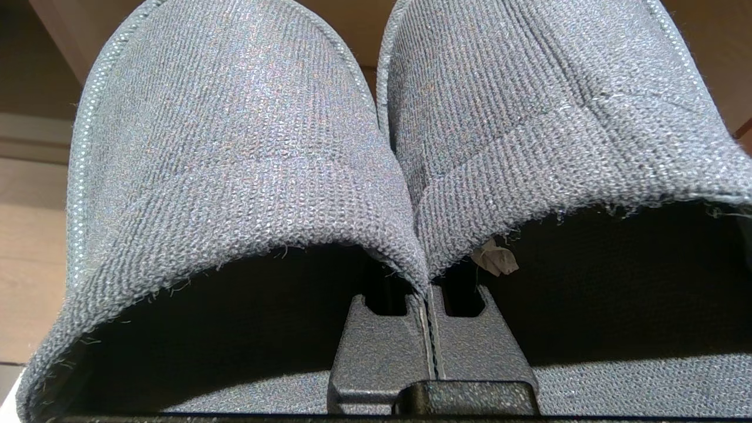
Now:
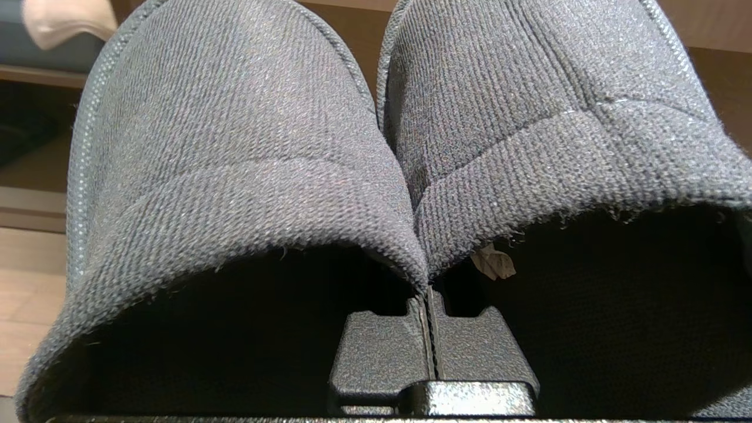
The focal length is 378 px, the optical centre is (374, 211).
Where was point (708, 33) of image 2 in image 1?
out of view
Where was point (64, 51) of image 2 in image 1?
out of view
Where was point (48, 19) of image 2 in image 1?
out of view
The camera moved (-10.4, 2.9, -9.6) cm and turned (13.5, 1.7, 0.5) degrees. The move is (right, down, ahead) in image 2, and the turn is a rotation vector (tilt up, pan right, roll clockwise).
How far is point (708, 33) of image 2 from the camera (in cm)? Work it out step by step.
In image 1: out of view, so can't triangulate
Depth by eye ≈ 59.4 cm
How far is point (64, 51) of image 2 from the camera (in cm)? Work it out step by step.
In image 1: out of view, so can't triangulate
Depth by eye ≈ 69.5 cm
